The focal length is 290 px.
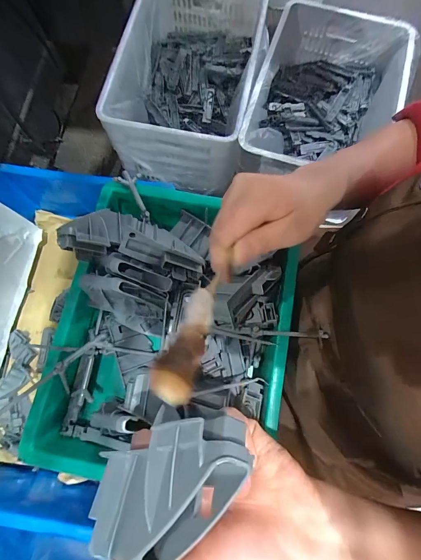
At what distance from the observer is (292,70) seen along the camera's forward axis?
0.911 metres

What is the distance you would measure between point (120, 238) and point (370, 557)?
0.355 meters

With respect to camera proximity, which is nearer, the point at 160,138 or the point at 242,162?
the point at 160,138

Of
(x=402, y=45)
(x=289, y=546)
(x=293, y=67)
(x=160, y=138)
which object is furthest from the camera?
(x=293, y=67)

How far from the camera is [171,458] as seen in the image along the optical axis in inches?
5.36

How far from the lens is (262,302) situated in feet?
1.127

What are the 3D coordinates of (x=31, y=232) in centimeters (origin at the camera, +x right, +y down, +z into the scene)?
(-52.0, -13.7, 83.8)

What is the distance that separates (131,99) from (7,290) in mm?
622

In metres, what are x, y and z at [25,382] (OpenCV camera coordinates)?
(-0.518, 0.289, 0.809)

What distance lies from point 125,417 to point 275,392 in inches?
6.74

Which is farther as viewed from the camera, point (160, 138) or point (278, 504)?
point (160, 138)

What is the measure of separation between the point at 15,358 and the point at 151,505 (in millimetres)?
835

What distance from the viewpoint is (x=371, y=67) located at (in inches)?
33.94

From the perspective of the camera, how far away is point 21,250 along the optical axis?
32.08 inches

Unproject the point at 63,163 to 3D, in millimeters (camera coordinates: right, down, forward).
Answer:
(-503, -399, 992)

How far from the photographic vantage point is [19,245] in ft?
2.635

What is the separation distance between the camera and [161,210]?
1.330ft

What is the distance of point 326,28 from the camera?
82.9 centimetres

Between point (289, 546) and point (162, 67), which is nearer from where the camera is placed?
point (289, 546)

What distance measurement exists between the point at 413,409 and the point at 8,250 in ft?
2.994

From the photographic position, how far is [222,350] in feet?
1.148

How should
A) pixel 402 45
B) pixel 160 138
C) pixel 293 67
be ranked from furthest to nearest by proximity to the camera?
1. pixel 293 67
2. pixel 402 45
3. pixel 160 138

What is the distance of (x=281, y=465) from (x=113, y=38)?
114.1cm
